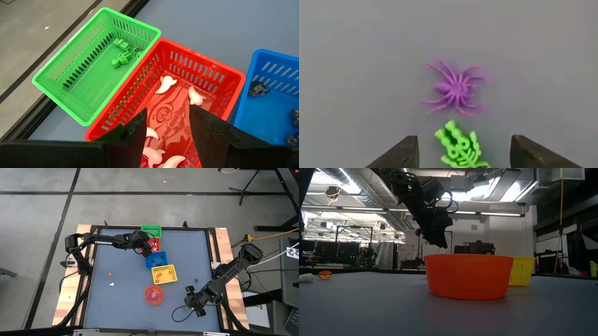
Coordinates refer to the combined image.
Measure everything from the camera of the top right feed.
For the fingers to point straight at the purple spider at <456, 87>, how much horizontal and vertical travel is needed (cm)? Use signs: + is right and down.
-0.2, -1.6
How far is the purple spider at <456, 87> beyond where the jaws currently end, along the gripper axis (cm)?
3.4
